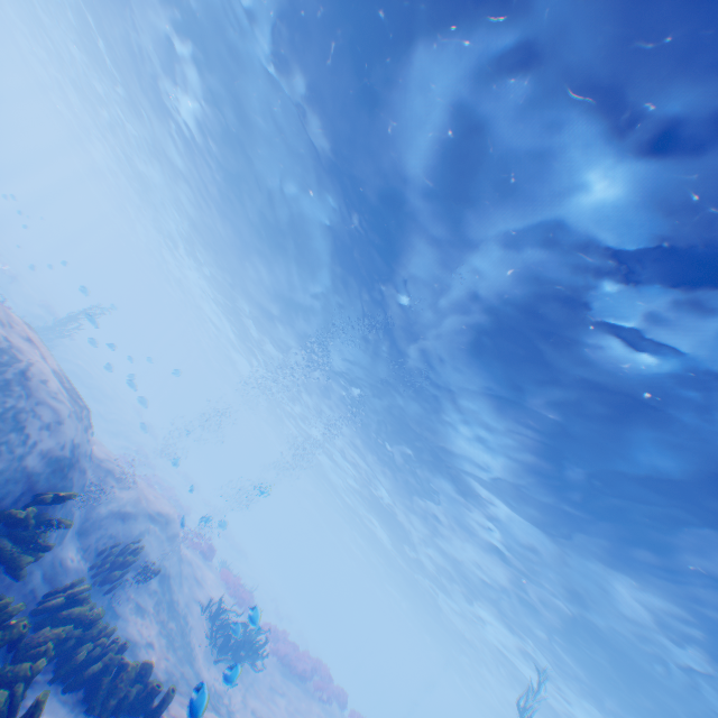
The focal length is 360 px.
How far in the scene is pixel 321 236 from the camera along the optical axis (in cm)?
1532

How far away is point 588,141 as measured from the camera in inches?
260

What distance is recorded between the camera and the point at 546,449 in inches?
468

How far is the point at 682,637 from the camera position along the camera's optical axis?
11.8 m

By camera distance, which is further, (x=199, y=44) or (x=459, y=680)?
(x=459, y=680)

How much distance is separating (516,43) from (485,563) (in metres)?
23.5

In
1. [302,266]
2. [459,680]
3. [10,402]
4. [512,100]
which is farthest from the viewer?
[459,680]

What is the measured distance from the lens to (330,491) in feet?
159

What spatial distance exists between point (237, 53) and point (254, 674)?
894 inches

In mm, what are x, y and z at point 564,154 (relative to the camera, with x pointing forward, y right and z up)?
(7000, 4014, 3992)

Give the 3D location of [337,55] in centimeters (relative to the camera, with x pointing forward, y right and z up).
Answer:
(977, -60, 826)

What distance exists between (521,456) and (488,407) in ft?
7.07

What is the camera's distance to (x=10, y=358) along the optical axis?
560 centimetres

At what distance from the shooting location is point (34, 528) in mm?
5652

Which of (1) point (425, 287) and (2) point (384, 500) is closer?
(1) point (425, 287)

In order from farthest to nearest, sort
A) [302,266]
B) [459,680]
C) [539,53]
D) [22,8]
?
[459,680] > [22,8] > [302,266] > [539,53]

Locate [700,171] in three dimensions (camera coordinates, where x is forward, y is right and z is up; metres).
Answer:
(5.72, 5.45, 3.00)

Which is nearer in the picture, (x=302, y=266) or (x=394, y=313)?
(x=394, y=313)

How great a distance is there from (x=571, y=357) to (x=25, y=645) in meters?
11.6

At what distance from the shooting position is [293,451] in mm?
53875

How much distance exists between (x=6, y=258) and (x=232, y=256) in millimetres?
20310

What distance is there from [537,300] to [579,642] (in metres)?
18.5

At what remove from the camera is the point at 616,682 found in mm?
16875
